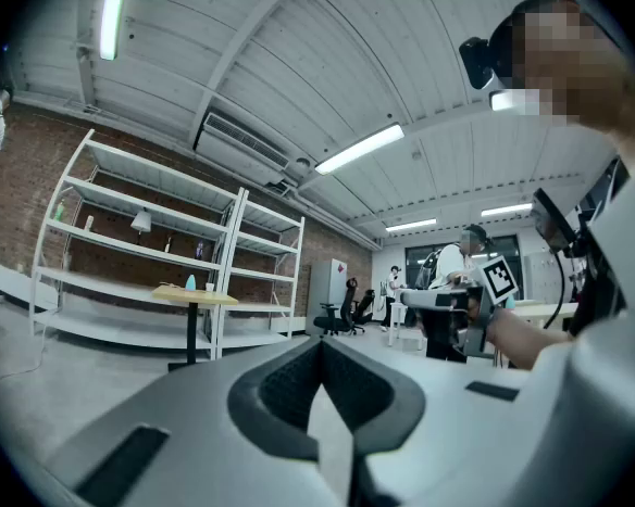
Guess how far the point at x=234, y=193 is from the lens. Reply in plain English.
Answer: The camera is 235 centimetres from the point at x=234, y=193.
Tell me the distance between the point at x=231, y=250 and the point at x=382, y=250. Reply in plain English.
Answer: I'd say 483 centimetres.
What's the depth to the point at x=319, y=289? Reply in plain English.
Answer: The point at x=319, y=289 sits about 300 centimetres away.
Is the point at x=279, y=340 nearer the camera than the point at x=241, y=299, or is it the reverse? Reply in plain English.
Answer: That would be the point at x=279, y=340.
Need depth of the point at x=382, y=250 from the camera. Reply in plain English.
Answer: It's about 534 centimetres away.
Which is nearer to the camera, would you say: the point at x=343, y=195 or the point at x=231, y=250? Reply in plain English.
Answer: Should be the point at x=231, y=250.
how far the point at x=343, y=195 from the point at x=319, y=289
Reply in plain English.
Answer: Somewhere around 194 centimetres.
